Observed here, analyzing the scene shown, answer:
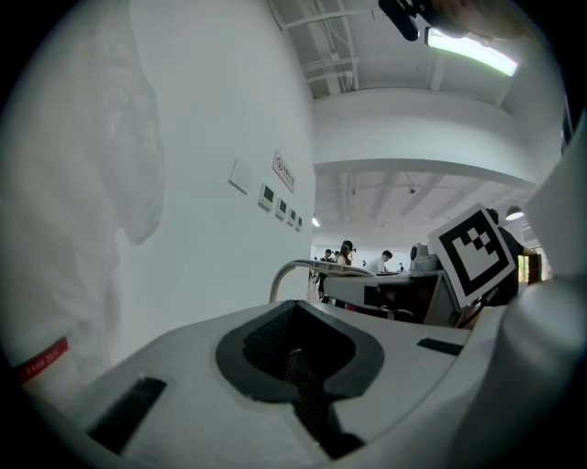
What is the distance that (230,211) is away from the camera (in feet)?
1.31

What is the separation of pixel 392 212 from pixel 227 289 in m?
4.79

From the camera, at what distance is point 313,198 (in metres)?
1.27

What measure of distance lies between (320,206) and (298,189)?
3.79 metres

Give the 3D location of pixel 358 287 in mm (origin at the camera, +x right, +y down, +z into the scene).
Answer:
(68, 55, 125)

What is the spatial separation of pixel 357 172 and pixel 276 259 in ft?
3.88

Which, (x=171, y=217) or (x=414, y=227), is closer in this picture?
(x=171, y=217)

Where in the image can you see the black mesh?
(300, 377)

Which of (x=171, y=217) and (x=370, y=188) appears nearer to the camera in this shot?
(x=171, y=217)

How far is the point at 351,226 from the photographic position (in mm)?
4919

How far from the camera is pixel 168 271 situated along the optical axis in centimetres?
23.1

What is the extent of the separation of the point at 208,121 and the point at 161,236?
0.33 meters

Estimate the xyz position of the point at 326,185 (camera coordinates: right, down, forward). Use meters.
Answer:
(0.926, -1.238, 3.440)

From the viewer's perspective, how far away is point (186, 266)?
27.2cm

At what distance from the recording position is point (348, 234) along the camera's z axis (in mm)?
4885

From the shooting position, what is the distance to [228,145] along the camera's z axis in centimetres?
36.8

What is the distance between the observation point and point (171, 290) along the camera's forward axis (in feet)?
0.77
